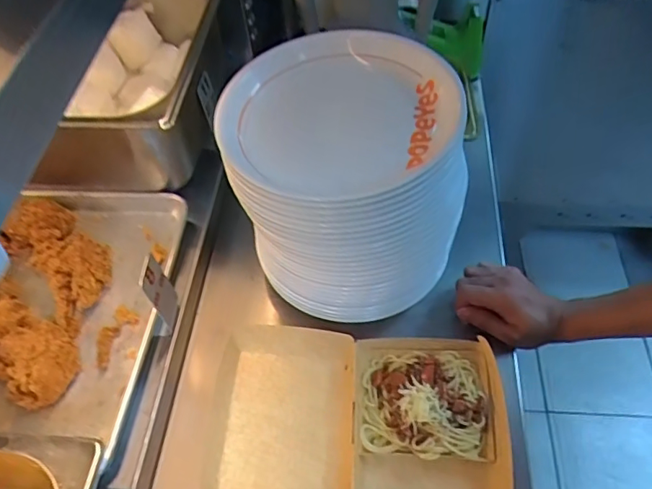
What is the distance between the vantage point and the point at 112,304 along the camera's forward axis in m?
0.575

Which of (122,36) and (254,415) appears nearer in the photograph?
(254,415)

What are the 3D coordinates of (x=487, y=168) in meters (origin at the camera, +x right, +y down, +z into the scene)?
(0.266, -0.125, 0.867)

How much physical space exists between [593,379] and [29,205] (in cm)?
128.2

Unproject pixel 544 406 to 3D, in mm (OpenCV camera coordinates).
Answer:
(540, 399, 1290)

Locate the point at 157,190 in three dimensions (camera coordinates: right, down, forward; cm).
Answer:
(-19.9, -6.4, 63.5)

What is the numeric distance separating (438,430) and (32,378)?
14.82 inches

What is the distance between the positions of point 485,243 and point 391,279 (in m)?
0.653

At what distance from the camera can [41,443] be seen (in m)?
0.393

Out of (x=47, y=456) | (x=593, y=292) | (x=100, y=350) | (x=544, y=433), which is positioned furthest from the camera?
(x=593, y=292)

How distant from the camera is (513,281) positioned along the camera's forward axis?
56.3 centimetres

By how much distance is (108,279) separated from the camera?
579 millimetres

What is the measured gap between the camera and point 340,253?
1.554 ft

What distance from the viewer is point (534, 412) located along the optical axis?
4.200 ft

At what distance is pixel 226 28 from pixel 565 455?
1.177 meters

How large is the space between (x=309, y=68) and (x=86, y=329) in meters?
0.361

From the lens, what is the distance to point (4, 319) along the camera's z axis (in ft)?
1.740

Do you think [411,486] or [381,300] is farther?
[381,300]

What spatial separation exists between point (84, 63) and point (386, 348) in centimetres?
38.5

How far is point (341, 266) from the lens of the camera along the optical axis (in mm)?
489

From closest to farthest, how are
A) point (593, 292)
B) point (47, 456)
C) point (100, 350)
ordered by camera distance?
point (47, 456) < point (100, 350) < point (593, 292)

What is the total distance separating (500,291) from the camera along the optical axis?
555mm

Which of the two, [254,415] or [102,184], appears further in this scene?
[102,184]
